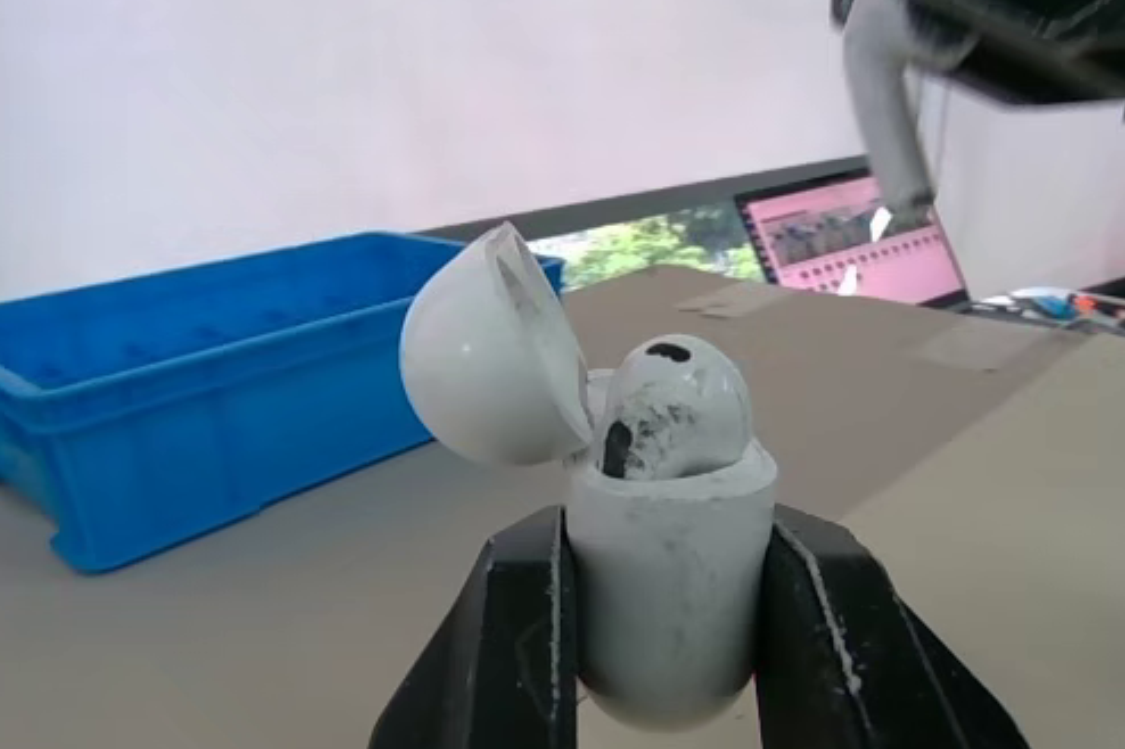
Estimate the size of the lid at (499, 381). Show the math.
True size ≈ 2.0 cm
Edge pixels: (444, 269), (539, 461)
Apparent size = √((539 − 444)² + (461 − 269)²) = 214 px
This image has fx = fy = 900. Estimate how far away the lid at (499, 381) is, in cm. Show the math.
Depth = focal length × true size ÷ apparent size = 900 × 2.0 ÷ 214 = 8.4 cm
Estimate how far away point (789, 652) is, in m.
0.08
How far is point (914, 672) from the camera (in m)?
0.07
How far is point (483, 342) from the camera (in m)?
0.08
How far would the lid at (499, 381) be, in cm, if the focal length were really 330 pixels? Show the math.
Depth = focal length × true size ÷ apparent size = 330 × 2.0 ÷ 214 = 3.1 cm
